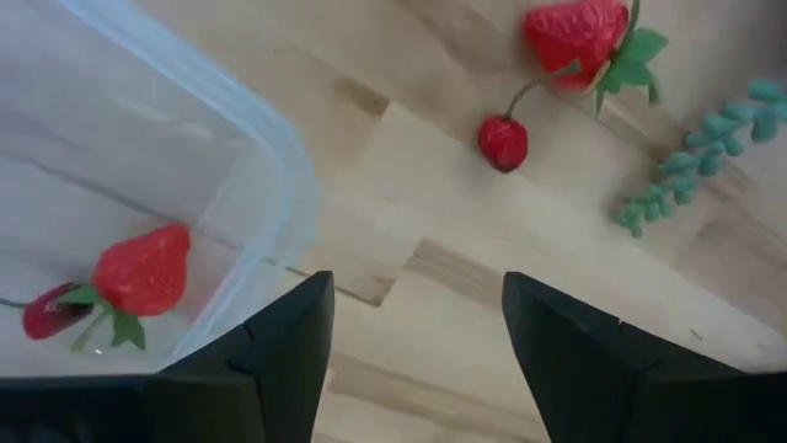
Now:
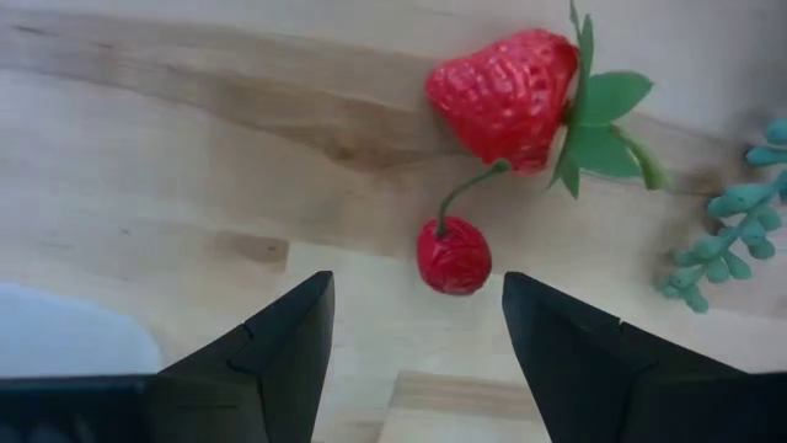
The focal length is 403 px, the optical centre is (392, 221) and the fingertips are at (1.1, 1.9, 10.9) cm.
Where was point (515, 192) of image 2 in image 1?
[549, 118]
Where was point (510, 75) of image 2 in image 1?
[596, 13]
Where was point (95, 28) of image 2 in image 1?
out of view
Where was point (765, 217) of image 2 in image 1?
[690, 176]
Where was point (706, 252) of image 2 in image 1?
[650, 195]
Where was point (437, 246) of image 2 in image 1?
[502, 125]
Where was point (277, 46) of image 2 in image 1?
out of view
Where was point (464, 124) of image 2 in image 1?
[552, 41]
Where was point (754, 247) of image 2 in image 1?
[679, 197]
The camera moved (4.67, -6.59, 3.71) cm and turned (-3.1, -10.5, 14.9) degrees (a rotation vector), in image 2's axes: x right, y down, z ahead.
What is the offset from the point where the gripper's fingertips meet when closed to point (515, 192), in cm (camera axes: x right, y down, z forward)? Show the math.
Same point in image 1: (549, 118)
Lens distortion: small
Corrected for the turn = (549, 118) rotated by (3.1, 10.5, -14.9) degrees = (605, 33)
Shift in y = 33 - 192 = -159 px
Pixels from centre = 33 - 221 = -188 px
Depth = (focal length · move down - pixels from centre · move ahead) / shift = (403 · (-6.59) - (-188) · 3.71) / (-159) = (-2655.77 - (-697.48)) / (-159) = -1958.29 / (-159) = 12.3 cm
Right of the camera = (x - centre x) · depth / focal length = (515 - 392) · 12.3 / 403 = 3.8 cm
Down from the camera = (y - centre y) · depth / focal length = (192 - 221) · 12.3 / 403 = -0.9 cm
From the fingertips = (right, down, depth) - fingertips = (3.8, -0.9, 12.3) - (1.1, 1.9, 10.9) = (2.7, -2.8, 1.4) cm
Is that point where the fingertips would close? no
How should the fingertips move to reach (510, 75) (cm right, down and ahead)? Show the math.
Same point in image 1: (596, 13)
Lens distortion: small
Corrected for the turn = (596, 13) rotated by (3.1, 10.5, -14.9) degrees = (632, -103)
Shift in y = -103 - 75 = -178 px
Pixels from centre = -103 - 221 = -324 px
Depth = (focal length · move down - pixels from centre · move ahead) / shift = (403 · (-6.59) - (-324) · 3.71) / (-178) = (-2655.77 - (-1202.04)) / (-178) = -1453.73 / (-178) = 8.2 cm
Right of the camera = (x - centre x) · depth / focal length = (510 - 392) · 8.2 / 403 = 2.4 cm
Down from the camera = (y - centre y) · depth / focal length = (75 - 221) · 8.2 / 403 = -3.0 cm
From the fingertips = (right, down, depth) - fingertips = (2.4, -3.0, 8.2) - (1.1, 1.9, 10.9) = (1.3, -4.9, -2.7) cm
Is that point where the fingertips would close? no
